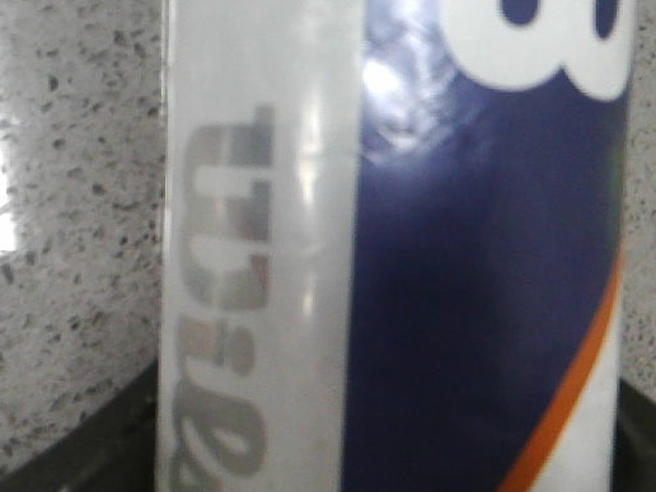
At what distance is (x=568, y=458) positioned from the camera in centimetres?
7.6

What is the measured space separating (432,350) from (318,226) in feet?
0.064

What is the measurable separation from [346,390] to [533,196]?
0.032 m

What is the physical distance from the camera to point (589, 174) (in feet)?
0.251

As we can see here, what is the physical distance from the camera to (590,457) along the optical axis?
0.253 feet

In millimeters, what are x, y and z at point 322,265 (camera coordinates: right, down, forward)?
(-1, 2, 72)

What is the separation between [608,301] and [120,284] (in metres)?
0.095

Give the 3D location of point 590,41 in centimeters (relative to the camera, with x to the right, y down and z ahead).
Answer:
(3.2, -2.5, 7.4)

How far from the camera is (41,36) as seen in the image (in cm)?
12.2

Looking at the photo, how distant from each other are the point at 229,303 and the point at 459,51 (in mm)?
39

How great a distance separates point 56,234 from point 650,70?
155 mm

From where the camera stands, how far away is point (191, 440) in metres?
0.078

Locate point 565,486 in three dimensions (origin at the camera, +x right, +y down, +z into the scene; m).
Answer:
(0.025, 0.026, 0.068)

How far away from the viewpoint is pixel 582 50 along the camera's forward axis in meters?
0.074

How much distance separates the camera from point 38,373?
13.1 centimetres

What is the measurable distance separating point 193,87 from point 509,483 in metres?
0.059

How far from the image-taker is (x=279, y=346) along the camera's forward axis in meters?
0.074

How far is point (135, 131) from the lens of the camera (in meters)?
0.129
